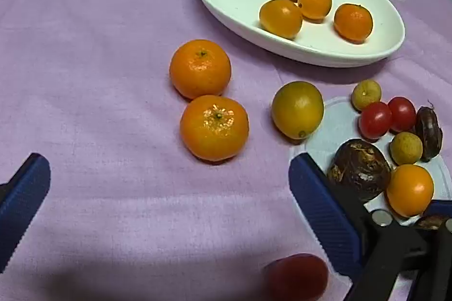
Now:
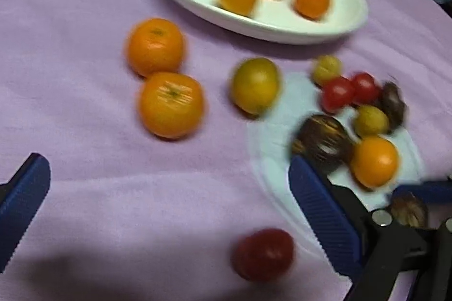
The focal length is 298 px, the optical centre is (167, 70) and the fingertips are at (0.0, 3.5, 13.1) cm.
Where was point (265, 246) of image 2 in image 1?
[298, 272]
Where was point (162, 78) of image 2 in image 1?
[207, 101]
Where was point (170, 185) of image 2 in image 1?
[210, 208]
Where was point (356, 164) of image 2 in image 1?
[391, 191]
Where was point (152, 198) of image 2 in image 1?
[190, 220]
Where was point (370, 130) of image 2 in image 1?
[406, 157]
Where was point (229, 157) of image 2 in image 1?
[270, 183]
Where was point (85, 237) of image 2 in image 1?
[117, 255]
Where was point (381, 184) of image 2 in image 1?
[415, 212]
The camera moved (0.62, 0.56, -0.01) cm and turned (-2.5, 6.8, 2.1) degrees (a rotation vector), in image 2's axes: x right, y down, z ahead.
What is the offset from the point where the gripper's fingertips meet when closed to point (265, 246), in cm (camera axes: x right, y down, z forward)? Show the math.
Match in image 1: (298, 272)
Lens distortion: too large to triangulate
Depth ~ 11.8 cm
Right of the camera ~ 4.6 cm
Down from the camera ~ 8.4 cm
From the fingertips = (right, down, depth) - fingertips = (4.6, 8.4, 11.8) - (0.0, 3.5, 13.1) = (4.6, 4.9, -1.3) cm
Between the fingers? no
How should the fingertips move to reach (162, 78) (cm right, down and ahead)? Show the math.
Match in image 1: (207, 101)
Lens distortion: small
Corrected for the turn = (207, 101) rotated by (2.5, -6.8, -2.1) degrees = (172, 87)
Parallax in x = 172 - 162 = 10 px
Pixels from centre = 172 - 167 = 5 px
Depth = (focal length * move right - pixels from centre * move ahead) / parallax = (298 * 0.62 - 5 * (-0.01)) / 10 = (184.76 - (-0.05)) / 10 = 184.81 / 10 = 18.5 cm
Right of the camera = (x - centre x) * depth / focal length = (162 - 167) * 18.5 / 298 = -0.3 cm
Down from the camera = (y - centre y) * depth / focal length = (78 - 70) * 18.5 / 298 = 0.5 cm
From the fingertips = (right, down, depth) - fingertips = (-0.3, 0.5, 18.5) - (0.0, 3.5, 13.1) = (-0.3, -3.0, 5.4) cm
Between the fingers? no
